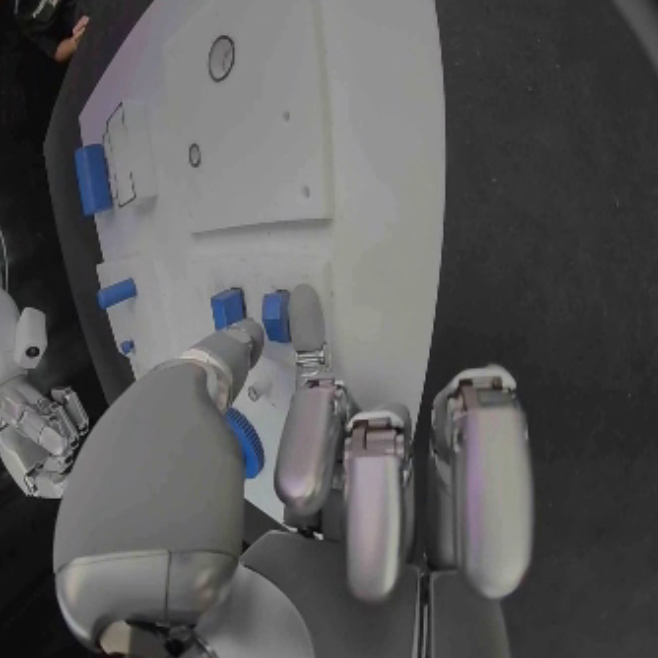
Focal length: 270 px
For this image, is the point at (x=361, y=391) less than 6.5 centimeters away from the camera? Answer: no
Between the point at (x=361, y=391) and the point at (x=219, y=217), what's the distance? (in cm) Reply in plain English. Answer: They're about 12 centimeters apart.
Let me know the depth of the point at (x=219, y=217). (in cm) Reply in plain English. Answer: It's roughly 15 centimeters from the lens.
Estimate depth: the point at (x=304, y=144). (in cm) Reply in plain English. Answer: The depth is 12 centimeters.
what is distance of the point at (x=509, y=318) to the camera
(in cm) Reply in plain English. Answer: It's about 11 centimeters away.
camera to the point at (x=93, y=144) distance pls
(in cm) Reply in plain English. Answer: Depth: 18 centimeters.
Not the pixel distance, the real one: how far is the point at (x=509, y=318) from the point at (x=276, y=318)? (in cm) Reply in plain English. Answer: Looks like 11 centimeters.
